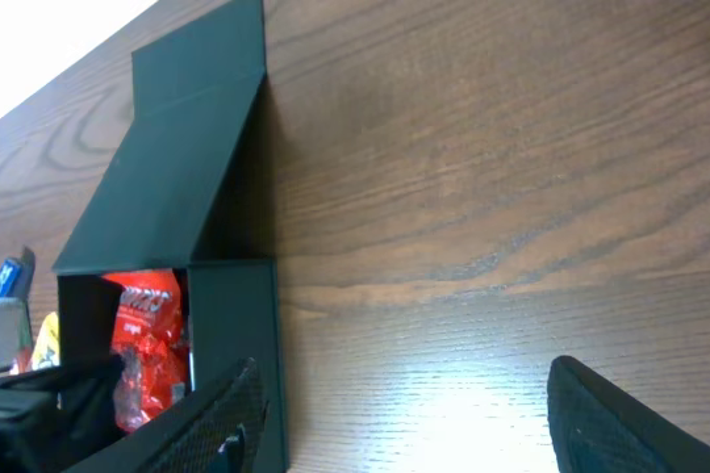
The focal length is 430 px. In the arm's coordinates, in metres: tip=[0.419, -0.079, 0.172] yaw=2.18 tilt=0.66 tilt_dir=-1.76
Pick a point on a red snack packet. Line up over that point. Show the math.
Red snack packet: at (147, 342)
Spot straight below the gripper: (546, 302)
Gap right in the image ≈ -0.289 m
Gap up in the image ≈ -0.045 m
Image right, in the arm's axes = (cos(yaw), sin(yaw)) = (cos(2.18), sin(2.18)) = (-0.572, 0.820)
Image up, in the arm's axes = (-sin(yaw), cos(yaw)) = (-0.820, -0.572)
Move = gap right * image right + gap up * image up = -0.289 * (-0.572, 0.820) + (-0.045) * (-0.820, -0.572) = (0.202, -0.211) m
New position = tip + move = (0.419, -0.079) + (0.202, -0.211) = (0.621, -0.290) m
Length of the move = sqrt(0.202^2 + (-0.211)^2) = 0.292 m
Already lined up (within 0.02 m)? 0.292 >= 0.02, so no
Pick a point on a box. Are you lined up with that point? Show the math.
Box: at (174, 216)
Spot straight below the gripper: (546, 302)
Gap right in the image ≈ -0.265 m
Gap up in the image ≈ 0.054 m
Image right, in the arm's axes = (cos(yaw), sin(yaw)) = (cos(2.18), sin(2.18)) = (-0.572, 0.820)
Image up, in the arm's axes = (-sin(yaw), cos(yaw)) = (-0.820, -0.572)
Move = gap right * image right + gap up * image up = -0.265 * (-0.572, 0.820) + 0.054 * (-0.820, -0.572) = (0.107, -0.248) m
New position = tip + move = (0.419, -0.079) + (0.107, -0.248) = (0.526, -0.327) m
Length of the move = sqrt(0.107^2 + (-0.248)^2) = 0.270 m
Lined up (within 0.02 m)? 0.270 >= 0.02, so no
